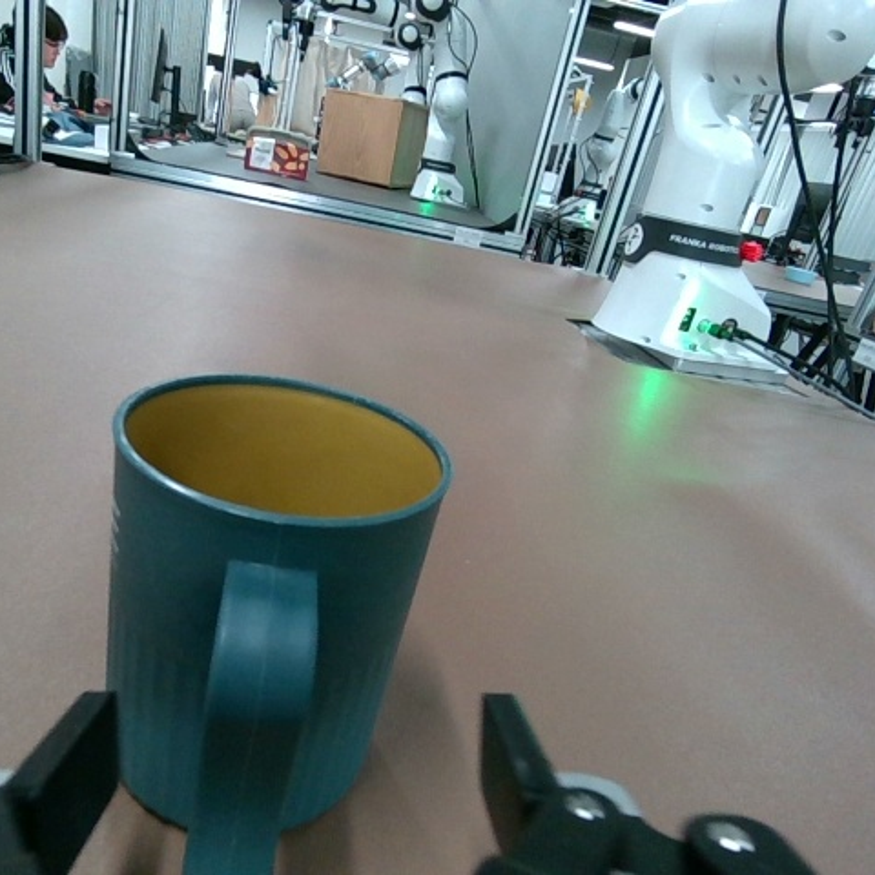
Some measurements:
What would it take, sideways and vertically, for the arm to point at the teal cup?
1.0 cm left and 3.2 cm up.
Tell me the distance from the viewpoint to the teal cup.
12.1 cm.
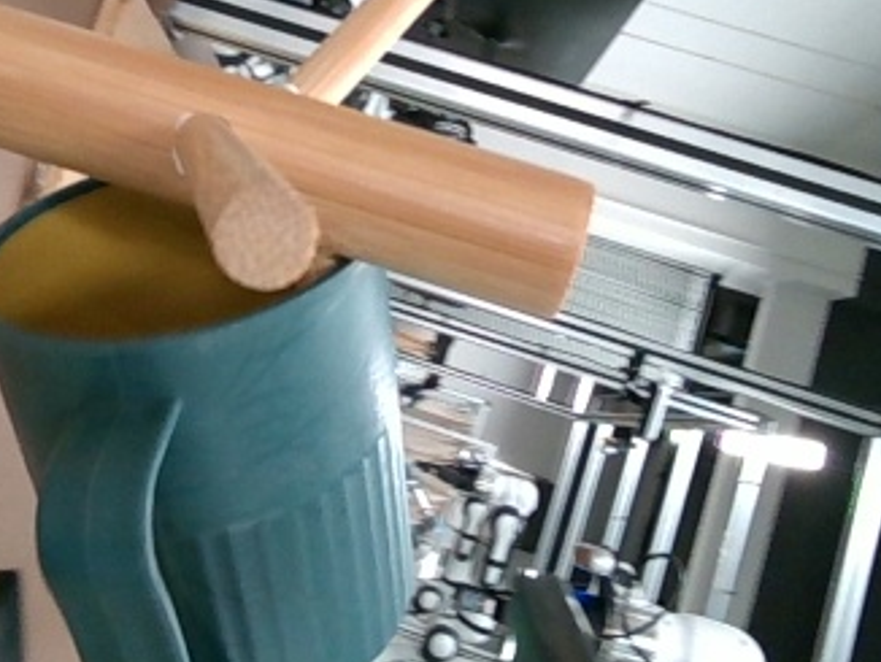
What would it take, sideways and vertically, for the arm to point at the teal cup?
1.1 cm left and 2.8 cm up.
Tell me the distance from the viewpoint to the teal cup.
17.0 cm.
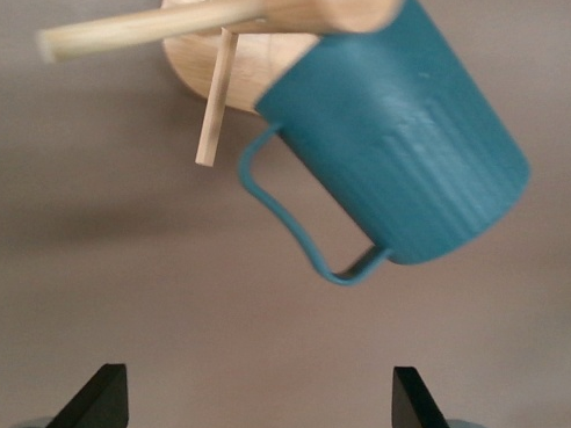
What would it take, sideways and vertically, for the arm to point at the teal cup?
4.3 cm right and 9.6 cm up.
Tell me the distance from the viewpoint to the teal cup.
16.3 cm.
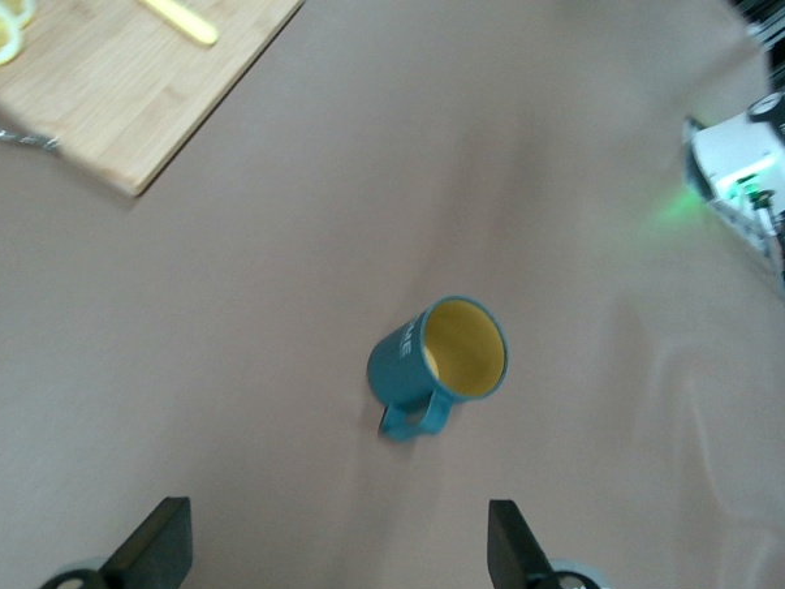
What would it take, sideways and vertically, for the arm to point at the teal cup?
7.4 cm right and 0.1 cm up.
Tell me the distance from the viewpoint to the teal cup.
44.9 cm.
